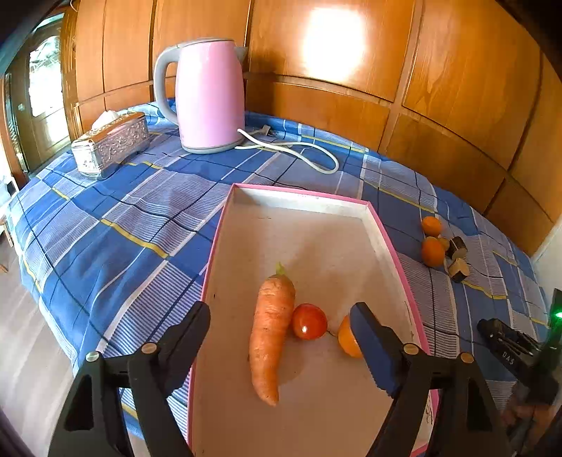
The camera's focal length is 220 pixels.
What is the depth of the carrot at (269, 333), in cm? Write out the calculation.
True span ≈ 2.5 cm
Edges: (251, 330), (285, 336)
Apparent span = √((285 − 251)² + (336 − 330)²) = 35 px
Depth = focal length × true span / apparent span = 220 × 2.5 / 35 = 15.7 cm
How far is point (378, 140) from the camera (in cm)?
44.3
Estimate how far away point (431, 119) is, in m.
0.351
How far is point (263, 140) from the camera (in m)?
0.454
